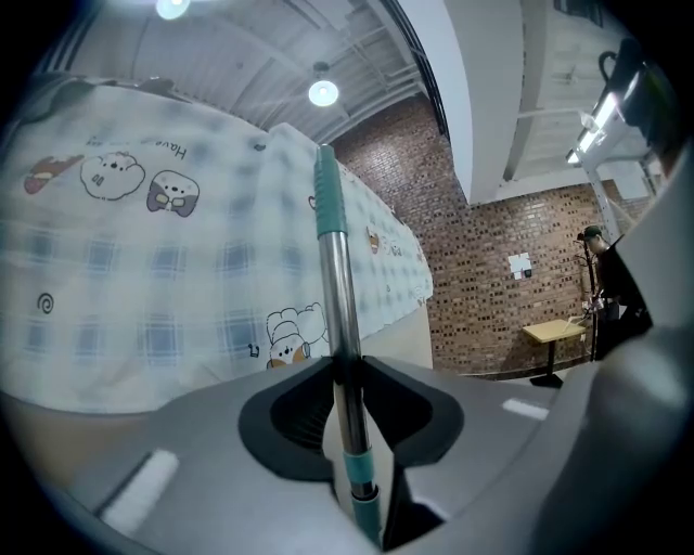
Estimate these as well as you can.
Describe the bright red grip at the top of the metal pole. The grip is teal, not red.
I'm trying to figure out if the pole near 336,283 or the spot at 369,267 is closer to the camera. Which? The pole near 336,283.
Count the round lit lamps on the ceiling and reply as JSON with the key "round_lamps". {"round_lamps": 2}
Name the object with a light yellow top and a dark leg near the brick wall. It is a small table.
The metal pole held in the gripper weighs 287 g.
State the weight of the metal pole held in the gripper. 287 g
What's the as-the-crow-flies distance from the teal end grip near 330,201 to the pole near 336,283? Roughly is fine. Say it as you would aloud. Seven centimetres.
